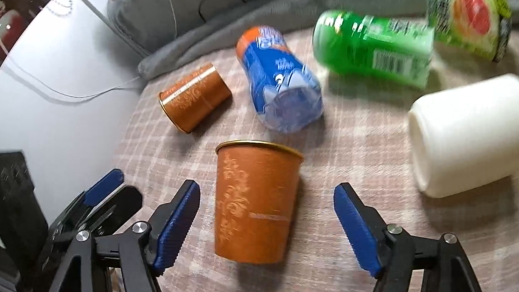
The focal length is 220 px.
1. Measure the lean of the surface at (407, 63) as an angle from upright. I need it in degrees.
Around 31 degrees.
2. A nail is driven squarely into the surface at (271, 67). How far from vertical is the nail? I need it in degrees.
Around 6 degrees.
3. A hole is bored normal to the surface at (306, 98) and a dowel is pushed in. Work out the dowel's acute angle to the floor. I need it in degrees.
Around 2 degrees.
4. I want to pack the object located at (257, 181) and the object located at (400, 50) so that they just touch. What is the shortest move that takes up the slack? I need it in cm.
Around 9 cm.
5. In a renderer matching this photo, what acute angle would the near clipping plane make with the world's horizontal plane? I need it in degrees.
Around 40 degrees.
